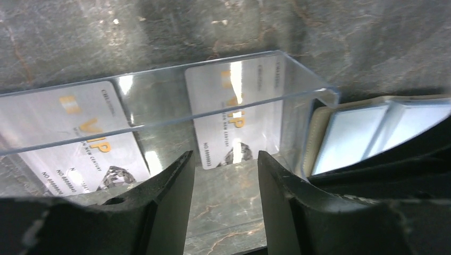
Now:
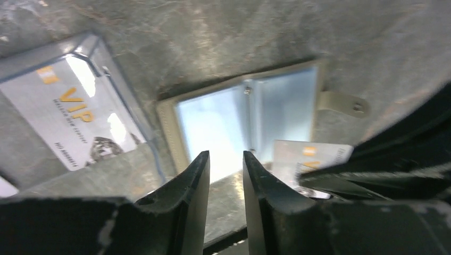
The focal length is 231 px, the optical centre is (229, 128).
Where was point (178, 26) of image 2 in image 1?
[361, 39]
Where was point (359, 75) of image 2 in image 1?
out of view
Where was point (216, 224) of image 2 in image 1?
hidden
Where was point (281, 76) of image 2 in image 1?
[422, 104]
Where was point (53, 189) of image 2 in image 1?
hidden
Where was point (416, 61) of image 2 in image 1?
out of view
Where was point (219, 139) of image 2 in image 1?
[345, 152]
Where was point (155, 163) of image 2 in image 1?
hidden
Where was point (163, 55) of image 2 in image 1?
[334, 63]
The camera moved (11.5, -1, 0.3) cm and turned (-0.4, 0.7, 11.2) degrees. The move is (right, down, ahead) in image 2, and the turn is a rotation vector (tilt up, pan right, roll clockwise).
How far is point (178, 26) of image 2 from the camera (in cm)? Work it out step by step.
Same point in image 1: (361, 39)
Lens distortion: small
Corrected for the turn = (361, 39) rotated by (0.4, -0.7, -11.2) degrees = (338, 14)
Shift in x = 338 - 178 = 160 px
Pixels from centre = 338 - 229 = 109 px
Depth = (focal length · move right - pixels from centre · move ahead) / shift = (231 · 11.5 - 109 · 0.3) / 160 = (2656.5 - 32.7) / 160 = 2623.8 / 160 = 16.4 cm
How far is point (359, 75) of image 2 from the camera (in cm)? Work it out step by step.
Same point in image 1: out of view, so can't triangulate
Depth ≈ 25.1 cm
